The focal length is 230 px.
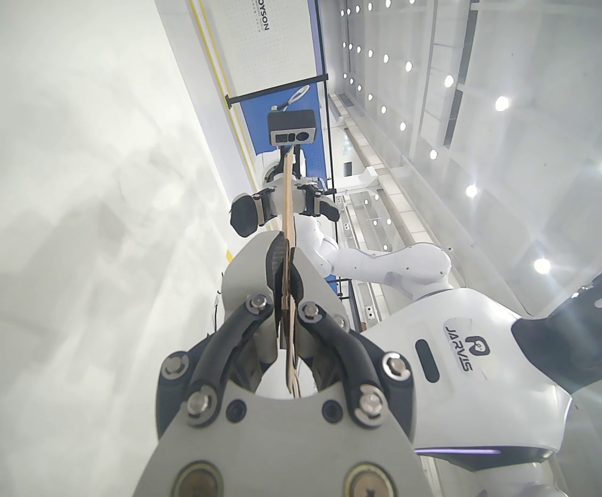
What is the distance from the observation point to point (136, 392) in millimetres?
261

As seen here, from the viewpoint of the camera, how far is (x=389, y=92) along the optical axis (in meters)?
5.49

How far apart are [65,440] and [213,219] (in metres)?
0.46

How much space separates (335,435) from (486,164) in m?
5.08

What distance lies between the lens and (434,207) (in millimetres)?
4902

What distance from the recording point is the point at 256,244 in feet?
0.40

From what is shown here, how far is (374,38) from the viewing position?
5.43 meters

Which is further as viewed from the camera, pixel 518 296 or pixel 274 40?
pixel 518 296

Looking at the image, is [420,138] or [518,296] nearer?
[518,296]

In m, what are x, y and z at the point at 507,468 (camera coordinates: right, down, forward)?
(0.320, 0.313, 0.277)

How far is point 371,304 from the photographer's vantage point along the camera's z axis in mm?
5270

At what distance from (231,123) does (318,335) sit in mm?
3085

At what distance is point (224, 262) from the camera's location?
1.959ft

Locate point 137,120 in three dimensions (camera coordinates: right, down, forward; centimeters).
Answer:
(-22.2, -19.4, 31.9)

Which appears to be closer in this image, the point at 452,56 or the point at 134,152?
the point at 134,152

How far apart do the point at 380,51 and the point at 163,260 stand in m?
7.56

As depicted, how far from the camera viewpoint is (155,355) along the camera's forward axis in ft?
1.00
